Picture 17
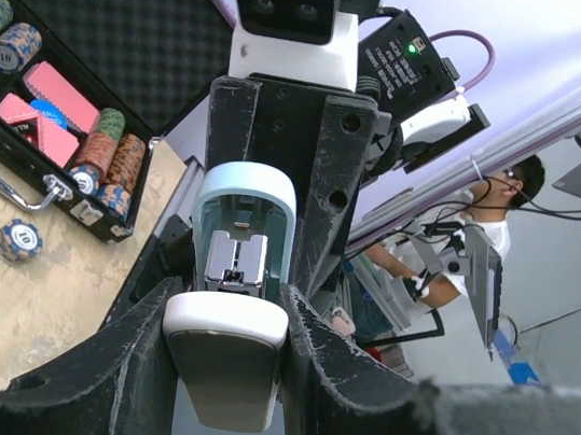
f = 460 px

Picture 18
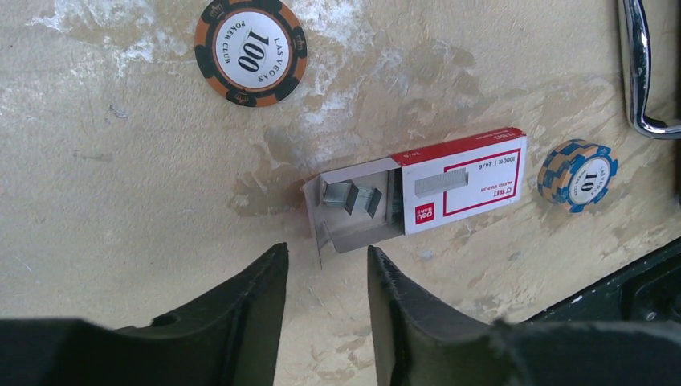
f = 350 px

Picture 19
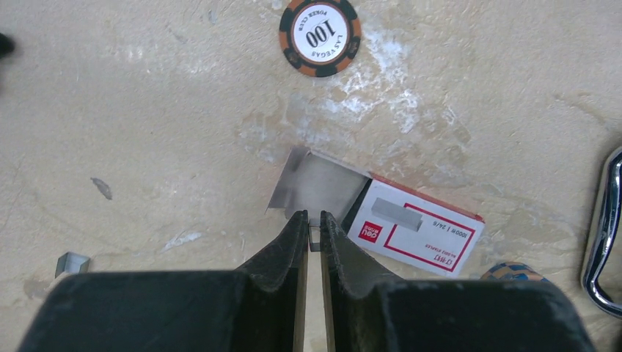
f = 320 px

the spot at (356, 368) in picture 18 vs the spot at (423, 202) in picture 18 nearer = The spot at (423, 202) in picture 18.
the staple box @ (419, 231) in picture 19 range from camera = 6.6in.
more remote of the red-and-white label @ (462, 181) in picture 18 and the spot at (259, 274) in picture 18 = The red-and-white label @ (462, 181) in picture 18.
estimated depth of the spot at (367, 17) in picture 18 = 5.3in.
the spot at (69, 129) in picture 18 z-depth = 4.7in.
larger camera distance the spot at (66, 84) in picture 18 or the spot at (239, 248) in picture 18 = The spot at (239, 248) in picture 18.
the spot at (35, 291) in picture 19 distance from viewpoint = 7.3in.
